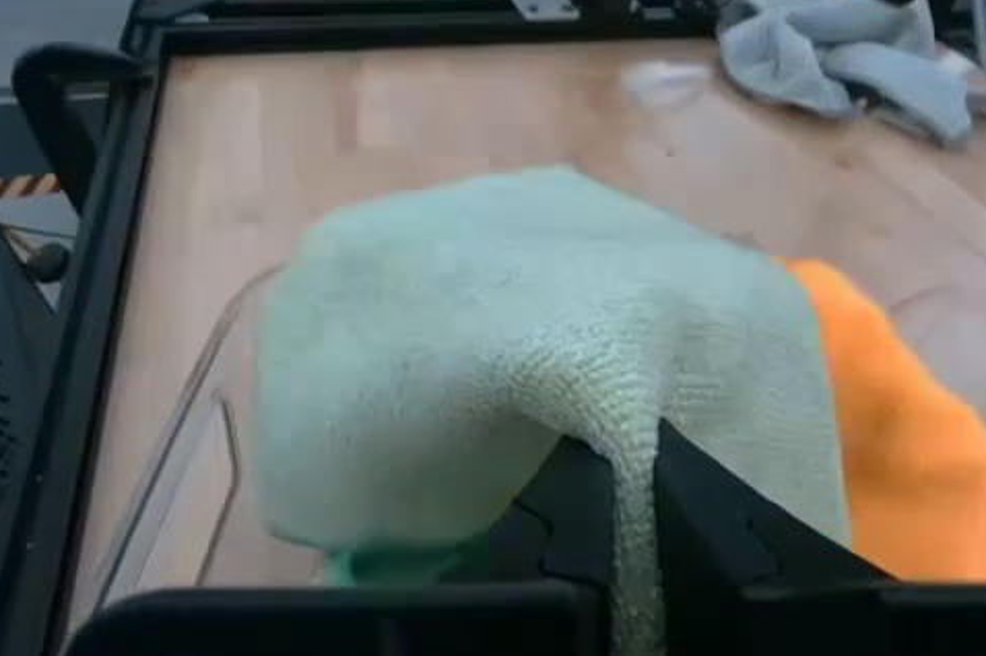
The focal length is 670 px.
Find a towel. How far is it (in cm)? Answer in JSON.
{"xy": [813, 44], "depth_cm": 55.8}
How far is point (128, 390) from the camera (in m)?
0.287
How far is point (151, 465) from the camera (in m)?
0.263
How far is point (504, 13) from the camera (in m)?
0.580
